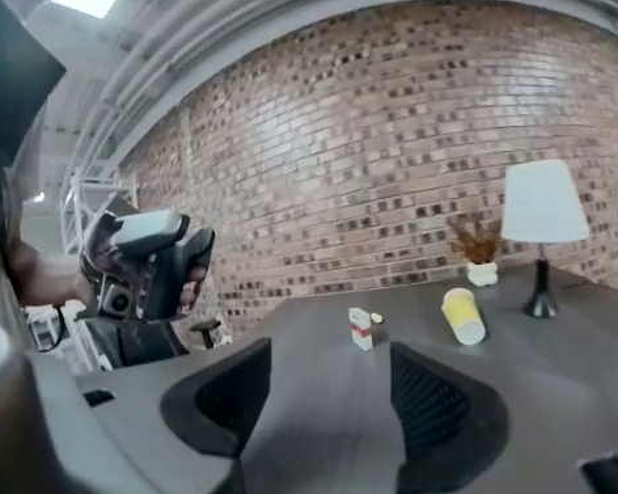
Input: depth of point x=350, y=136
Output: approx. 87.4cm
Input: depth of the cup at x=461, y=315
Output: approx. 33.9cm
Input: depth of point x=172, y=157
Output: approx. 137.9cm
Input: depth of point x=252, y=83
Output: approx. 103.2cm
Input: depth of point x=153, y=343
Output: approx. 94.0cm
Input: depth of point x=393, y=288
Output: approx. 76.6cm
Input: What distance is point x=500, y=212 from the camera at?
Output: approx. 65.3cm
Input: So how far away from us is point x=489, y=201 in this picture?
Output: approx. 67.0cm
